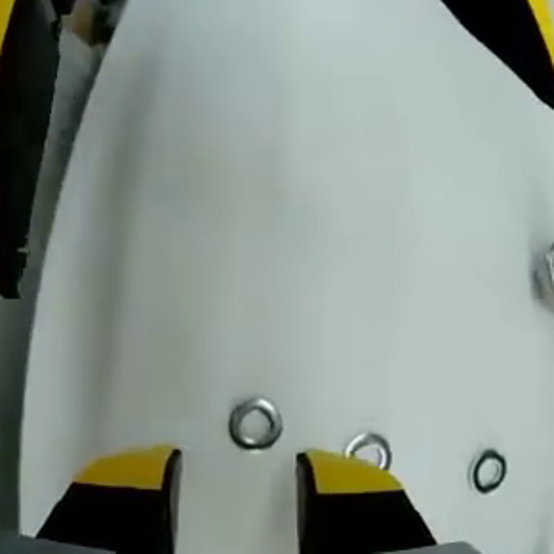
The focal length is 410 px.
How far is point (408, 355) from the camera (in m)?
0.142
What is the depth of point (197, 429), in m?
0.140
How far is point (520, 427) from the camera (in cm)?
12.8
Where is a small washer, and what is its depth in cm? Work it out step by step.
Location: (256, 406)
Edges: (229, 424), (282, 424)
Apparent size = 282 - 229 = 53 px
Actual size: about 1.9 cm
Depth = focal length * actual size / apparent size = 410 * 1.9 / 53 = 14.7 cm
